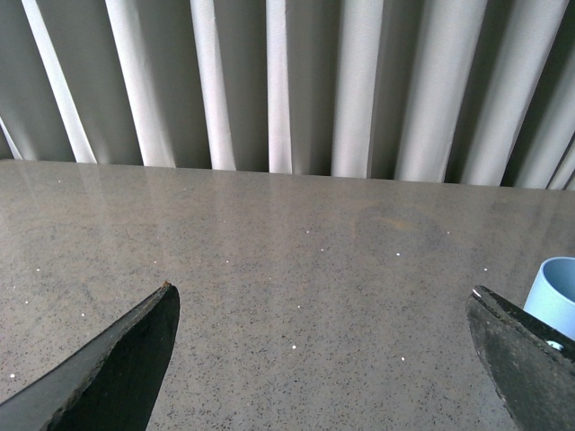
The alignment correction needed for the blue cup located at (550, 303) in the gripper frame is 22.2cm right and 14.9cm down.
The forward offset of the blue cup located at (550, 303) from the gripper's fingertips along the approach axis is 15.6cm.
